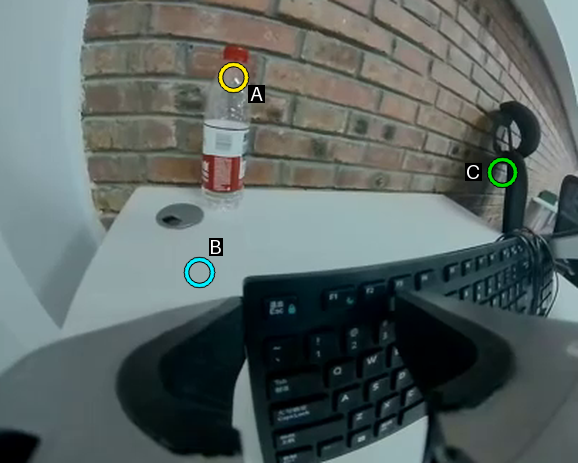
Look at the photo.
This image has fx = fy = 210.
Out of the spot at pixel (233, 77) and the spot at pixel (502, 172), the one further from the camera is the spot at pixel (502, 172).
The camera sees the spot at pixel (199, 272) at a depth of 22.7 cm.
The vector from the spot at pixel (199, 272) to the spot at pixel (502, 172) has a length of 114.2 cm.
